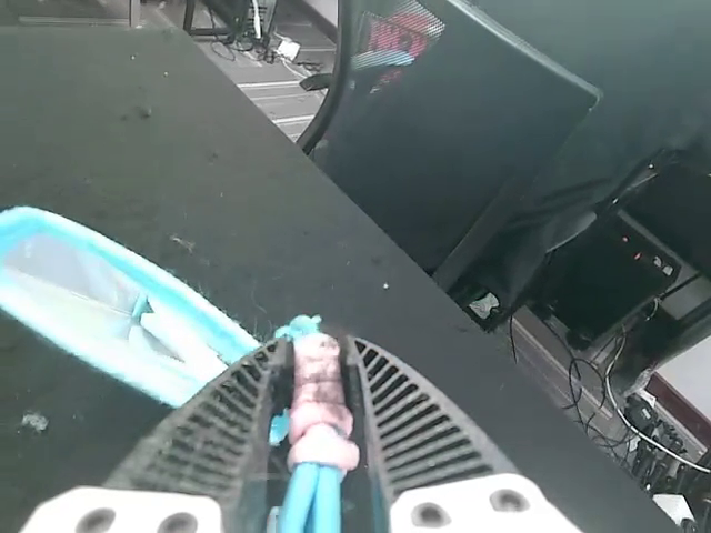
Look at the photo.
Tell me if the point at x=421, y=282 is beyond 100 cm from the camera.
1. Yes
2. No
2.
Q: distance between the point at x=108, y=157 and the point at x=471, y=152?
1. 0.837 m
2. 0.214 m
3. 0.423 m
3.
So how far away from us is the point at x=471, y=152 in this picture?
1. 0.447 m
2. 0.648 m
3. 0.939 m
2.
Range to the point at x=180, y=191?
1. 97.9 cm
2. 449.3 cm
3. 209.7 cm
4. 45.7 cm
4.
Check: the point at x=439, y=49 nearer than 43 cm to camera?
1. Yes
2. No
2.
